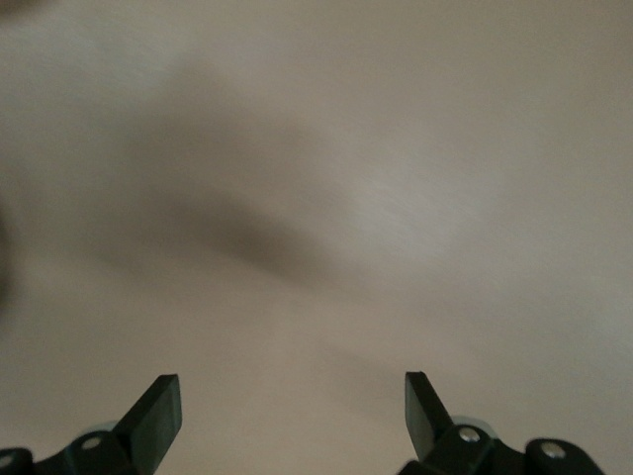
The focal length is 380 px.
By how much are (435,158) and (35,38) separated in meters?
0.262

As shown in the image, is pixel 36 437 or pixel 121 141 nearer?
pixel 121 141

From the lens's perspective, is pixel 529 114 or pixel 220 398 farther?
pixel 220 398

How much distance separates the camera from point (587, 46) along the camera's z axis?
0.252 meters

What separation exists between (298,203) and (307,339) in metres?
0.099

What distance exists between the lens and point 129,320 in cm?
26.7

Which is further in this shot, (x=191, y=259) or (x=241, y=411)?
(x=241, y=411)

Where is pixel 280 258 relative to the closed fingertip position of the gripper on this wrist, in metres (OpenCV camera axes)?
(-0.016, -0.046, 0.102)

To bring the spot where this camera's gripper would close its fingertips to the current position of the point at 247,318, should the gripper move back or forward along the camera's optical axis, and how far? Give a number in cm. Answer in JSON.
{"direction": "forward", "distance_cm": 10.9}

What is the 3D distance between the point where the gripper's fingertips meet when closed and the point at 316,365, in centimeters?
12.4

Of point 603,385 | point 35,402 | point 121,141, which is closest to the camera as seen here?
point 121,141

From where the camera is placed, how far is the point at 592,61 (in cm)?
25.4

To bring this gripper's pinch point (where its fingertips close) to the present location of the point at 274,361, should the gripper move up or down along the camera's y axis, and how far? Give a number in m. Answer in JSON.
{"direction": "down", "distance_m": 0.030}

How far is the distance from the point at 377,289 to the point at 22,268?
0.244m

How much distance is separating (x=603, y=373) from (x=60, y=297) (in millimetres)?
411

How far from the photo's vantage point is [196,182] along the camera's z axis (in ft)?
0.829

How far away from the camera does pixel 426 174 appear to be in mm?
261

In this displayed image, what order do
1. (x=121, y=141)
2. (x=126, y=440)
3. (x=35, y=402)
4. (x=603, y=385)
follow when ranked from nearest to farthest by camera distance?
(x=126, y=440) → (x=121, y=141) → (x=35, y=402) → (x=603, y=385)

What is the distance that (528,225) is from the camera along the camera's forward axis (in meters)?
0.273

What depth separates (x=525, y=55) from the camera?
9.87 inches

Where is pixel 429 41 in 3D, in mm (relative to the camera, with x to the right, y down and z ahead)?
(72, -128, 246)

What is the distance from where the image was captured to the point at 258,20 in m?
0.237

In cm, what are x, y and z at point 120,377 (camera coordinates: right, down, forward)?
(-14.4, 10.0, 27.5)

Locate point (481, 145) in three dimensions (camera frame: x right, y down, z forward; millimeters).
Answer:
(111, -64, 260)

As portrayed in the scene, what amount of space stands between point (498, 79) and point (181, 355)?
11.46 inches

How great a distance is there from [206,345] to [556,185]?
0.900 feet

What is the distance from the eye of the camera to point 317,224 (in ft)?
0.864
